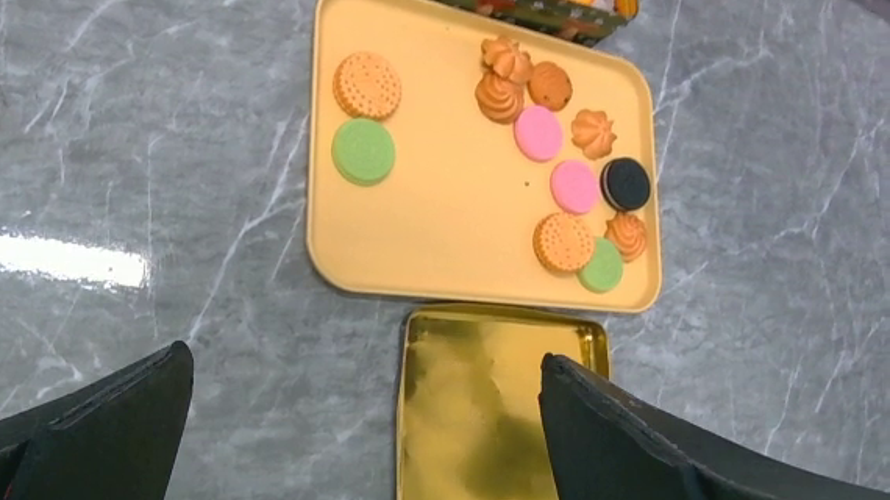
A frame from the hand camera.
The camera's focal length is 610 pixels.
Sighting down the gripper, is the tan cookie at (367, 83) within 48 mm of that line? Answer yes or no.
No.
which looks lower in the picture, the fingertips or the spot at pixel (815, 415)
In the picture, the spot at pixel (815, 415) appears lower than the fingertips.
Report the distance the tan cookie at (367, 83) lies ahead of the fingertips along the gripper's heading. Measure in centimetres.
29.4 cm from the fingertips.
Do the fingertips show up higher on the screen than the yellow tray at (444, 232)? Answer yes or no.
No.
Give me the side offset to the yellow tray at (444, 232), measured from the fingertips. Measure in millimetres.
From here, 43 mm right.
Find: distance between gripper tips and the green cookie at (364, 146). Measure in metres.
My estimate: 0.290 m.
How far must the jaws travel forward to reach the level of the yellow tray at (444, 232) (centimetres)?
23.2 cm from the fingertips.
